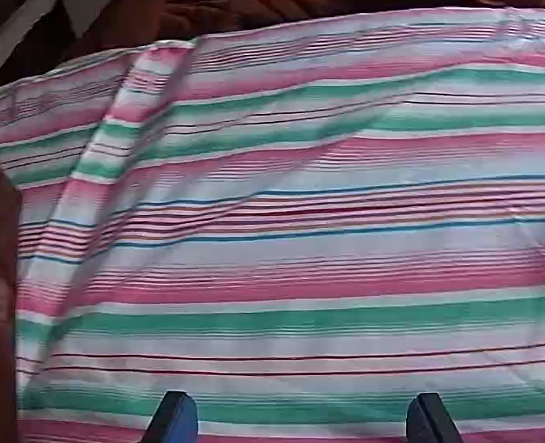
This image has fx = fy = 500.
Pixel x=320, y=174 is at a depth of 30 cm.
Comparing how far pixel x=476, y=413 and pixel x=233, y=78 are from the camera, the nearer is pixel x=476, y=413.
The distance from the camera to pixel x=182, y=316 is 25 cm.
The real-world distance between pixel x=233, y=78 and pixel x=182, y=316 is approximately 22 cm.
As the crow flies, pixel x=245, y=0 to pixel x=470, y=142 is 34 cm.
